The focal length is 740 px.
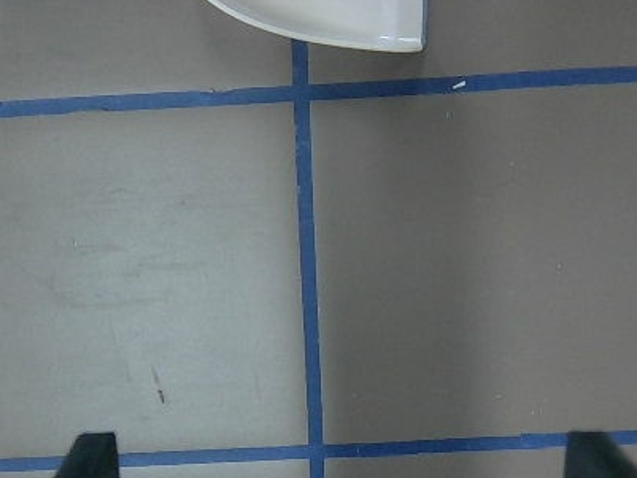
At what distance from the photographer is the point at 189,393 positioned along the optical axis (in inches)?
19.27

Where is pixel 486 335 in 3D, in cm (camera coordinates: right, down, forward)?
(11.0, 6.3, 48.8)

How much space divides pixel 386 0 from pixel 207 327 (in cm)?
23.3

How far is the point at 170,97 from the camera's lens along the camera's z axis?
0.458m

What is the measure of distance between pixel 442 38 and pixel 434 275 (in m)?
0.147

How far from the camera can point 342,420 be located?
495 mm

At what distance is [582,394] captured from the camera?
1.630 feet

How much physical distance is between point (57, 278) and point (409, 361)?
235 millimetres

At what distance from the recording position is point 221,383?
489 mm

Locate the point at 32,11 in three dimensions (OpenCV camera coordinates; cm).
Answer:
(-17.3, -13.8, 44.7)

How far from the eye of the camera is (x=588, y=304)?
487 mm

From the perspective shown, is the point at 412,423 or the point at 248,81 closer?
the point at 248,81

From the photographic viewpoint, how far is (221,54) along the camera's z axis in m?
0.455

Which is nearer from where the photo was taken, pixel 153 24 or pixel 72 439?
pixel 153 24

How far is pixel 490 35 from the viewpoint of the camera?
458 mm

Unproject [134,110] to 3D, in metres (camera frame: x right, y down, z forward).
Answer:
(-0.114, -0.080, 0.458)

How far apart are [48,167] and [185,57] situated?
11.0cm

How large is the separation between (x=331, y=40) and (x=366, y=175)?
89 mm

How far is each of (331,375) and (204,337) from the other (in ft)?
0.287

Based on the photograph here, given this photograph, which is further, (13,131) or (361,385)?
(361,385)

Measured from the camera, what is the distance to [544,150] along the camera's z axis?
470 millimetres
